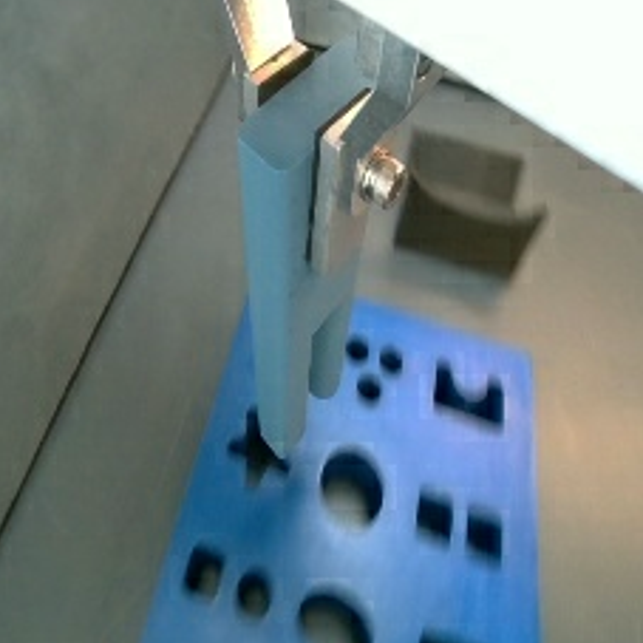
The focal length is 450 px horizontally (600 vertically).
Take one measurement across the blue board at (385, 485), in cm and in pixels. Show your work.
Physical span ≈ 23.4 cm
Edges: (191, 485), (533, 485)
Apparent span = 533 − 191 = 342 px
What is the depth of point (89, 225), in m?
0.41
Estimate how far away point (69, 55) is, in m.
0.42
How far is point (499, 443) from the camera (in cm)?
31.4
